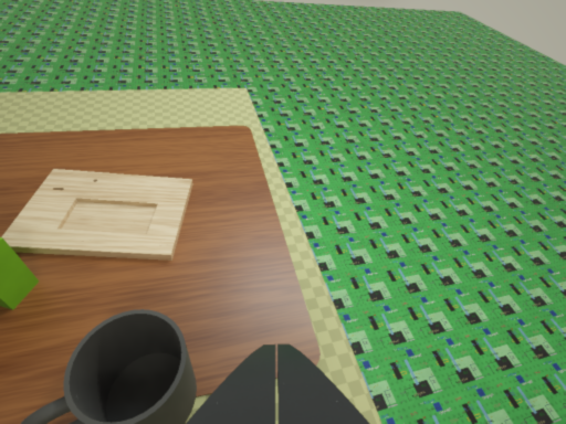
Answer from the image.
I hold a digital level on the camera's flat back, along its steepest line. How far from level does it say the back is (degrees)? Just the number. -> 44
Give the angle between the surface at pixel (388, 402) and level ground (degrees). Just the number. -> 0
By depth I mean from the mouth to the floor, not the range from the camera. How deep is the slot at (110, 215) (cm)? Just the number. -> 0.6
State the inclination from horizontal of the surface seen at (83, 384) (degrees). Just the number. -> 90
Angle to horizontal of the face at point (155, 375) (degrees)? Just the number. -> 0
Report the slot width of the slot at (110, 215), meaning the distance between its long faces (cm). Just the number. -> 4.8
